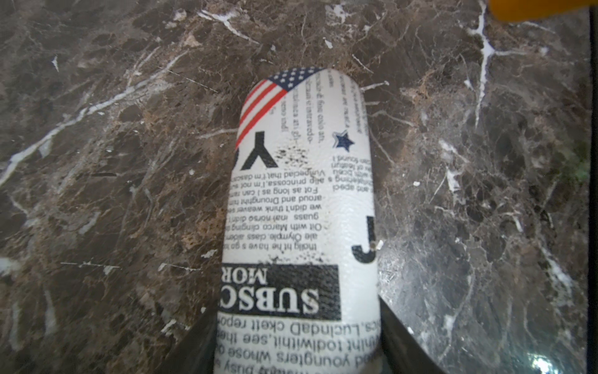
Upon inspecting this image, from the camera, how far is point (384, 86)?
0.19m

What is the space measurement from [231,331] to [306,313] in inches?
1.04

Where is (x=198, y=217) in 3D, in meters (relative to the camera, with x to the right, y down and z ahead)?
(-0.066, 0.020, 0.142)

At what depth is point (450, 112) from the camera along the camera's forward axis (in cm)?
18.9

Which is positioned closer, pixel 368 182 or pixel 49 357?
pixel 368 182

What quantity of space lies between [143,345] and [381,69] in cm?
26.5

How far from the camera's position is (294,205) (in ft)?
0.25

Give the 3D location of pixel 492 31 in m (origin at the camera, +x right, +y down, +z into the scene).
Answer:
(0.218, -0.161, 0.232)

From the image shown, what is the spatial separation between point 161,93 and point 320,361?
0.20 metres

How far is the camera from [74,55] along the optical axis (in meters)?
0.18

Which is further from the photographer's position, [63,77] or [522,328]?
[63,77]

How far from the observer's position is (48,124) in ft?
0.51

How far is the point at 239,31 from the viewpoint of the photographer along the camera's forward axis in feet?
0.66

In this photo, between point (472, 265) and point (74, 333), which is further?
point (472, 265)

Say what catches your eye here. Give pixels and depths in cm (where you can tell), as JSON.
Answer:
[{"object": "case", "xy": [301, 209], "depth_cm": 7.5}, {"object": "cloth", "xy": [543, 8]}]

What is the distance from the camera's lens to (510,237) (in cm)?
15.5

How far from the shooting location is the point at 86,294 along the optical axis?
12.3cm

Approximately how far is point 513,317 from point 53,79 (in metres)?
0.38
